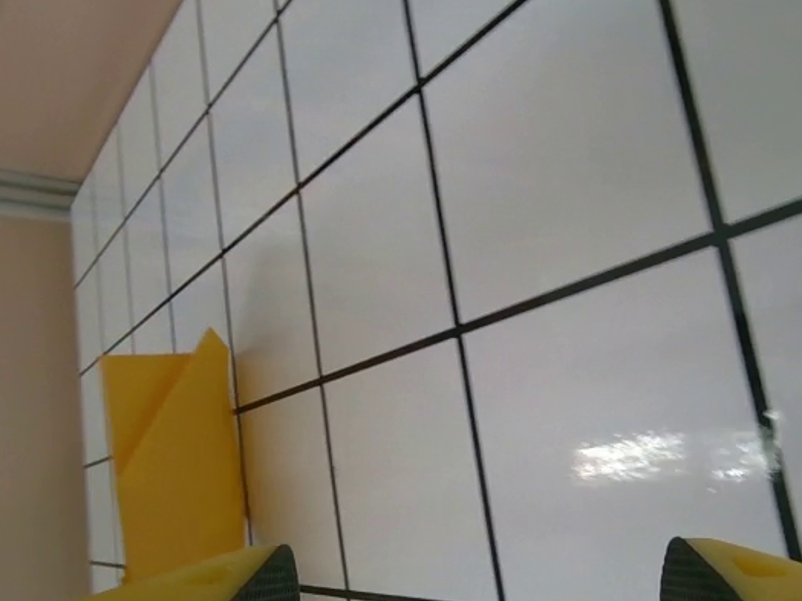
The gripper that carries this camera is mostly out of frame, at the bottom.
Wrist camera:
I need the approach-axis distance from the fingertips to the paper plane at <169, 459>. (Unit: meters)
The approach depth from the fingertips to the paper plane at <169, 459> is about 0.185 m.
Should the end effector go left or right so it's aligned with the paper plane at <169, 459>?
Relative to the end effector, the paper plane at <169, 459> falls on the left.
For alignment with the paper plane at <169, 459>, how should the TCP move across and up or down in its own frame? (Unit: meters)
The in-plane displacement from the gripper axis to the paper plane at <169, 459> amounts to 0.157 m left and 0.117 m down.
